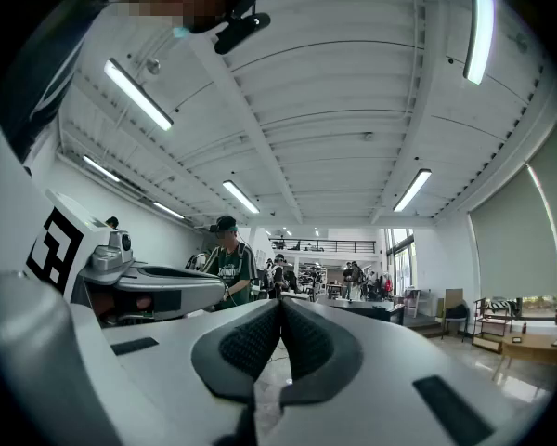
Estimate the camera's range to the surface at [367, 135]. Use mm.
1570
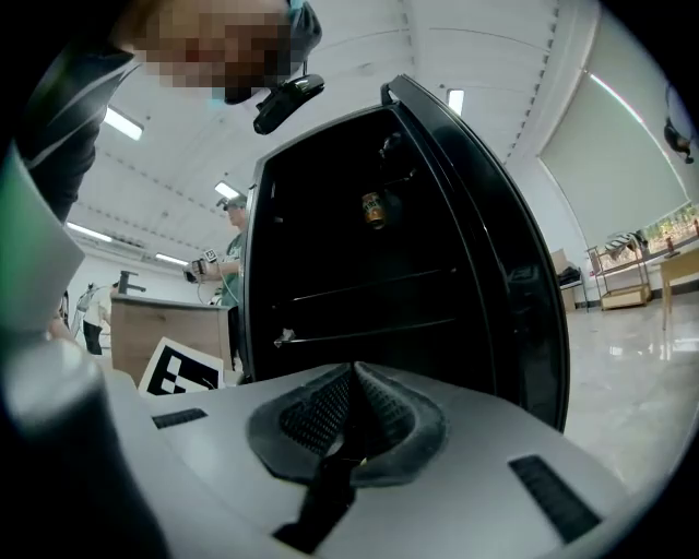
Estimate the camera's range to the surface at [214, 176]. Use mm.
1985
